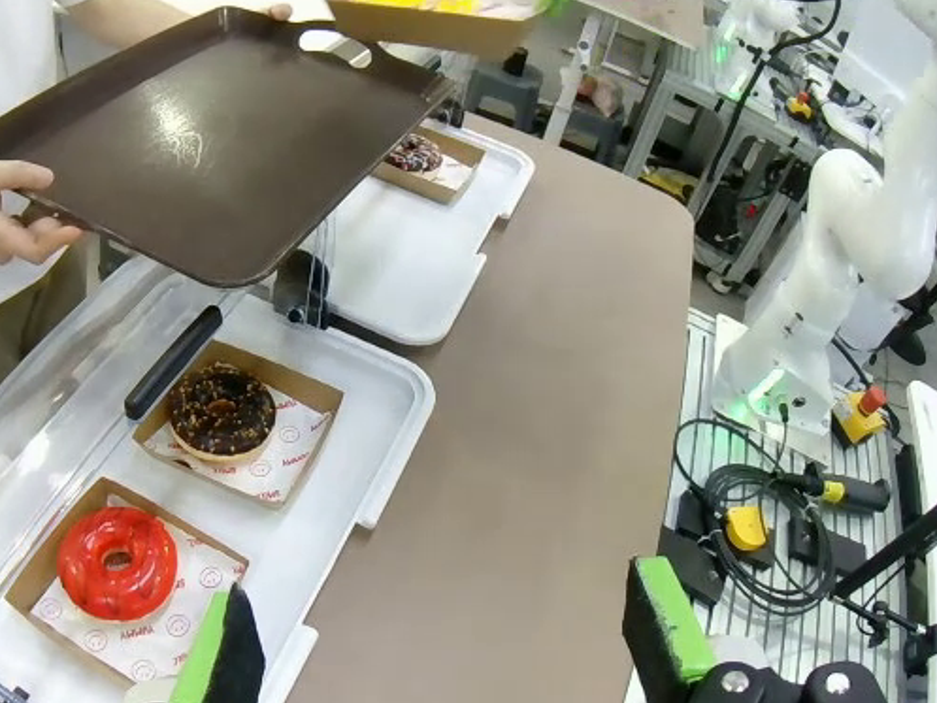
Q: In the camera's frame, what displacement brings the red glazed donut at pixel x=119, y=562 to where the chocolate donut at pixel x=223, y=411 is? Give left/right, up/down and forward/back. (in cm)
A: Right 6.5 centimetres, then up 11.3 centimetres, then forward 8.7 centimetres
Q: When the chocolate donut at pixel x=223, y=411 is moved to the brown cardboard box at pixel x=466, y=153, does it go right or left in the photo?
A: Right
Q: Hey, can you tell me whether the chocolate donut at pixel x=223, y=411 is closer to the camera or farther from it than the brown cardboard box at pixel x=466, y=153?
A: Closer
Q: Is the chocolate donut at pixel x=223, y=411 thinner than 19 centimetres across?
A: Yes
